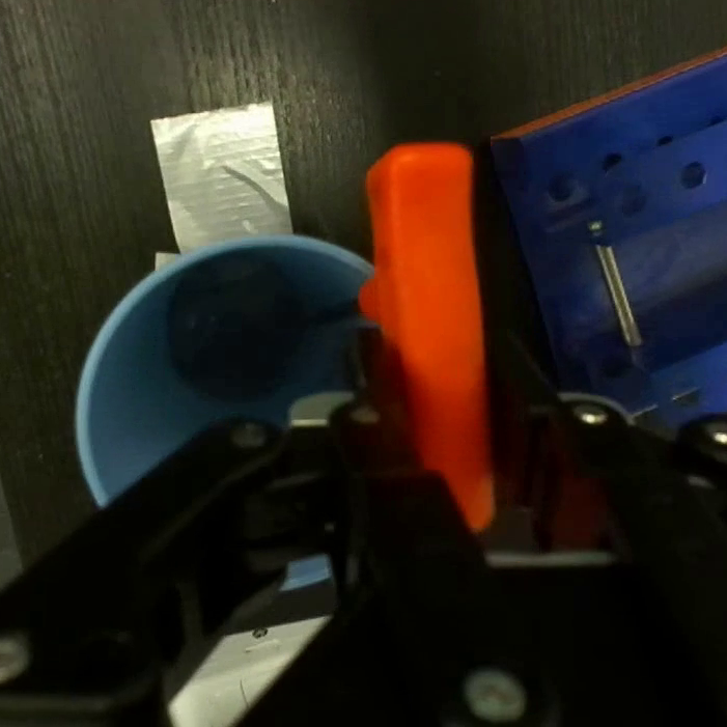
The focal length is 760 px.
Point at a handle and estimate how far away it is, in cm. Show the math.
Position in the image: (425, 241)
Edge pixels: (385, 341), (484, 334)
Apparent span = sqrt((484 - 385)^2 + (341 - 334)^2) = 99 px
True span ≈ 1.9 cm
Distance from the camera = focal length * true span / apparent span = 760 * 1.9 / 99 = 14.6 cm
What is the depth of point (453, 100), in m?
0.31
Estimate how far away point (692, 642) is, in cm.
7.3
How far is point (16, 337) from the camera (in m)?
0.30
